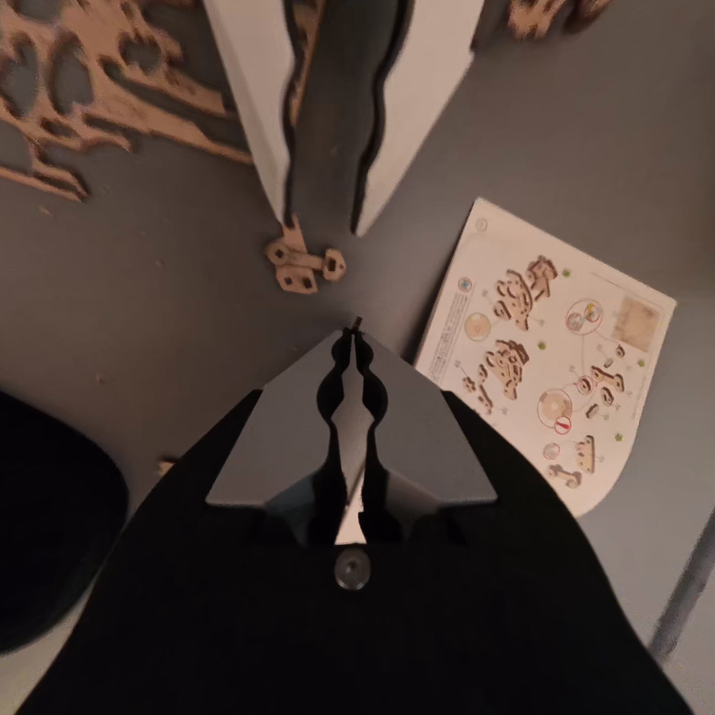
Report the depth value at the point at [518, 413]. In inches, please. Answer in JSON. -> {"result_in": 6.6}
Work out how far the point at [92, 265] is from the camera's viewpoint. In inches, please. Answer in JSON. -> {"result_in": 5.7}
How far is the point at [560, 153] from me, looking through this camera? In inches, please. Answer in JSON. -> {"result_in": 6.3}
